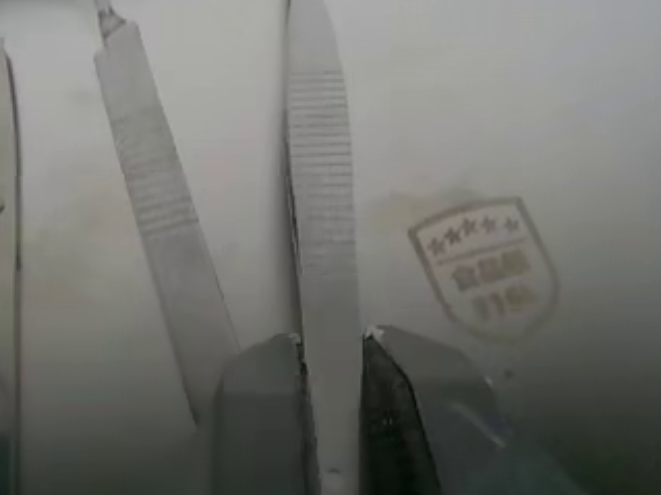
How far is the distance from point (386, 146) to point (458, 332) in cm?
3.1

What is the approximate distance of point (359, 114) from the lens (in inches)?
4.97

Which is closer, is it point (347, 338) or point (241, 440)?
point (241, 440)

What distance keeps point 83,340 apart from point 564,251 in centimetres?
6.7

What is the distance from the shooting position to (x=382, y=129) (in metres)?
0.125

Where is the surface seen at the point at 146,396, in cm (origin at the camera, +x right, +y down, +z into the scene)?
(-2.3, 1.9, 10.3)

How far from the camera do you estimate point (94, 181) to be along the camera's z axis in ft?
0.389

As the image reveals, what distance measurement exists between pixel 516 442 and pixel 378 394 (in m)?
0.017

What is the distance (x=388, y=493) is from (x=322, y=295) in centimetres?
3.3

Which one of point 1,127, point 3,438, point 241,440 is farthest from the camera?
point 1,127

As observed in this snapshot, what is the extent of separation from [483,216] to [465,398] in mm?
45

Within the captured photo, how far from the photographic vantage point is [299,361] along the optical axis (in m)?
0.085

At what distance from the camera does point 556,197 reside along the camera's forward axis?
12.2 cm

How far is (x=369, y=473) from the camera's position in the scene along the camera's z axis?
0.089 m

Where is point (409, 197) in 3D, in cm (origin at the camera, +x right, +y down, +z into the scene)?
(1.1, -0.7, 11.9)

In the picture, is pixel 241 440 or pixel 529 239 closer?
pixel 241 440

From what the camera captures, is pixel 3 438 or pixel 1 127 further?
pixel 1 127

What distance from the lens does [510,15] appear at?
0.465 feet

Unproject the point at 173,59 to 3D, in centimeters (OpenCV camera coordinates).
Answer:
(-2.5, -3.0, 13.1)

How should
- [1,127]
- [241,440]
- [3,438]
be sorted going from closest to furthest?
[241,440]
[3,438]
[1,127]

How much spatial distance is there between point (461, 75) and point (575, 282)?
0.038 meters

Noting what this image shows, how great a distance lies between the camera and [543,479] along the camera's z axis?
0.070 metres

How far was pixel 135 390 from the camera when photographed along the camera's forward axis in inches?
4.05
